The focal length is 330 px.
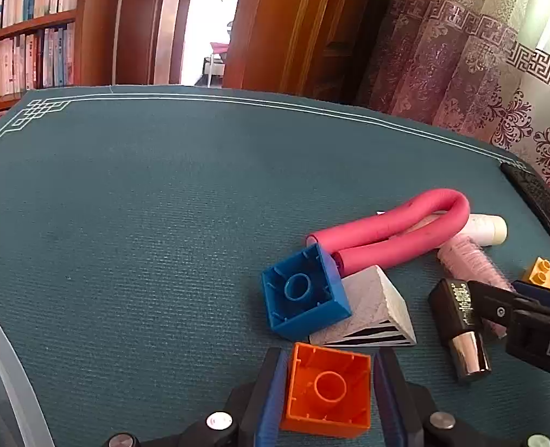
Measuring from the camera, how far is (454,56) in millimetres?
475

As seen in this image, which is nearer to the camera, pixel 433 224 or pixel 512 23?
pixel 433 224

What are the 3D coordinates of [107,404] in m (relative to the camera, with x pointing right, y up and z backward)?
(-0.073, -0.070, -0.111)

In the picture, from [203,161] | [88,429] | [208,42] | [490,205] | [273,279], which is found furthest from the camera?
[208,42]

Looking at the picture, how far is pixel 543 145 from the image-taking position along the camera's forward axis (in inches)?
16.86

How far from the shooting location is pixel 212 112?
335 millimetres

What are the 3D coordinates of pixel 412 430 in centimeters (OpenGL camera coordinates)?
(3.1, -4.8, -6.2)

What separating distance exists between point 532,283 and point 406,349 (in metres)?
0.113

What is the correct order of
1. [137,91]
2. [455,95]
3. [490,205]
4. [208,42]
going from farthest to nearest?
[208,42]
[455,95]
[137,91]
[490,205]

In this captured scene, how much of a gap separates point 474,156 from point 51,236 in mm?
472

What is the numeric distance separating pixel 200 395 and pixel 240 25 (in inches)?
18.30

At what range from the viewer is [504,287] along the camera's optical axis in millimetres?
161

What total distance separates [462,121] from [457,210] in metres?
0.427

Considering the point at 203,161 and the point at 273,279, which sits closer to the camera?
the point at 273,279

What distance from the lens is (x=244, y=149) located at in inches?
11.05

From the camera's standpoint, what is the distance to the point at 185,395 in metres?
0.121

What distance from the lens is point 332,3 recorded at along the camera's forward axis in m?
0.574

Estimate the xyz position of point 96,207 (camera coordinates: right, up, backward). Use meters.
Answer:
(-0.119, 0.015, -0.200)

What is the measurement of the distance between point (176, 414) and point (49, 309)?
0.087 meters

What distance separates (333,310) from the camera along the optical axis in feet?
0.435

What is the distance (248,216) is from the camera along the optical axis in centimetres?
21.3

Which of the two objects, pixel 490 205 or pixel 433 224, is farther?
pixel 490 205

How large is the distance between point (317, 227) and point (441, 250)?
8.3 centimetres
